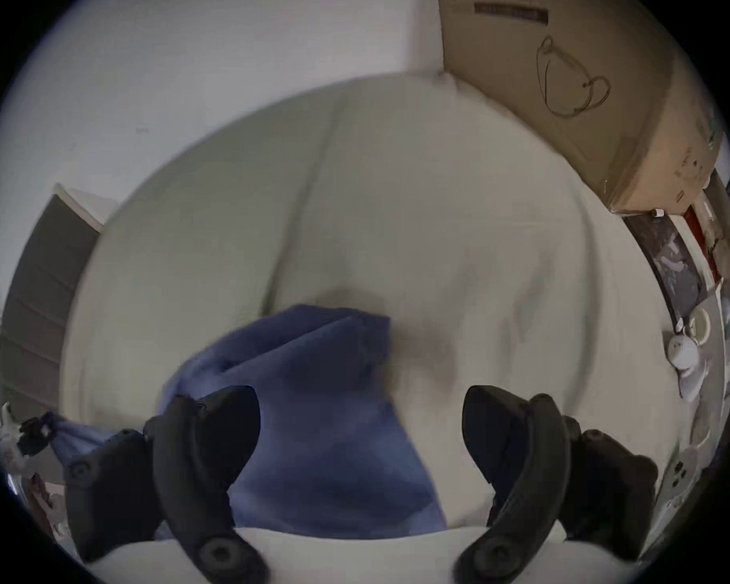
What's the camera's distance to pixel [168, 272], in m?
That's 0.211 m.

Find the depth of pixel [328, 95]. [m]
Approximately 0.372 m.

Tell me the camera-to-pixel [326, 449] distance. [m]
I'd say 0.115 m.

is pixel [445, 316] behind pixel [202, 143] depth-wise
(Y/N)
N

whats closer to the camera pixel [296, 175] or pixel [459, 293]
It's pixel [459, 293].

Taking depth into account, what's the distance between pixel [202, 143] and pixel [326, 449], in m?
About 0.748 m, straight-line.

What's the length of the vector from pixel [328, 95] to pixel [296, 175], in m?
Close to 0.331 m.

